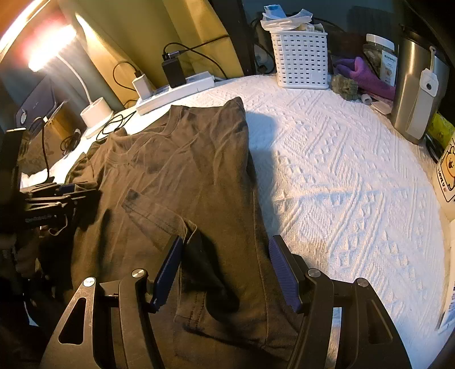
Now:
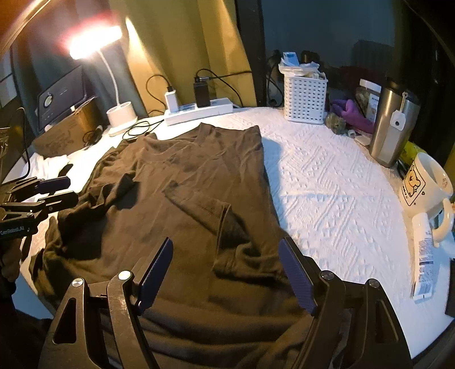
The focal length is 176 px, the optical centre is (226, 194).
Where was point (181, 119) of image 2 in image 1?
[155, 105]
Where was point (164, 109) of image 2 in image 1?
[138, 97]
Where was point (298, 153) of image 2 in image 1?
[299, 130]
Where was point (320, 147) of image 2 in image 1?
[328, 118]
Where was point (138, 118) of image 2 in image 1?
[113, 113]
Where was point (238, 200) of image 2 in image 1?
[209, 215]
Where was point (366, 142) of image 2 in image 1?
[387, 111]
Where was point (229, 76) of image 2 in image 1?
[203, 45]
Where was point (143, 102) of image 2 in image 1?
[115, 95]
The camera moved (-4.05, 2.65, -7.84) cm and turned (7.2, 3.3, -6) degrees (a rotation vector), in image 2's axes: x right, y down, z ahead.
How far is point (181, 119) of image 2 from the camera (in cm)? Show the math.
Same point in image 1: (155, 105)
Lens distortion: too large to triangulate
Depth by eye ≈ 42.3 cm
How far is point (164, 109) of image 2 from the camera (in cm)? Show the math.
Same point in image 1: (138, 97)
Lens distortion: too large to triangulate
Depth by eye ≈ 48.4 cm
